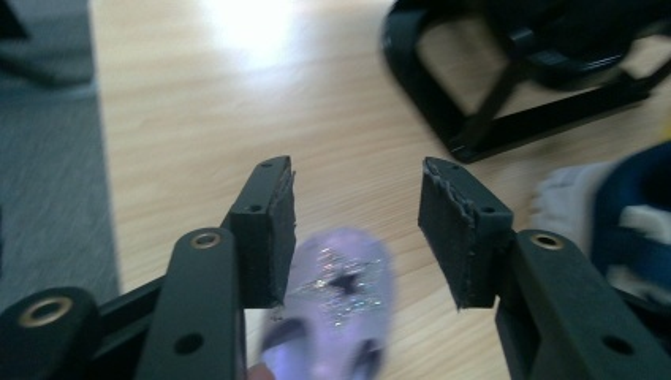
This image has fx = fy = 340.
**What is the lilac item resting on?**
It is resting on a light wood-look surface.

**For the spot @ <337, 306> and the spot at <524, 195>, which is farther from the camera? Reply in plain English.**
The farther one is the spot at <524, 195>.

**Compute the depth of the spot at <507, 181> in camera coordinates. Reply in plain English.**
It's 28.6 centimeters away.

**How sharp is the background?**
Blurry and out of focus.

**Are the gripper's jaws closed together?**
No, there is a gap between the jaws.

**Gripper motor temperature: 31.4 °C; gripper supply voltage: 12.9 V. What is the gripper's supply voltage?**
The gripper's supply voltage is 12.9 V.

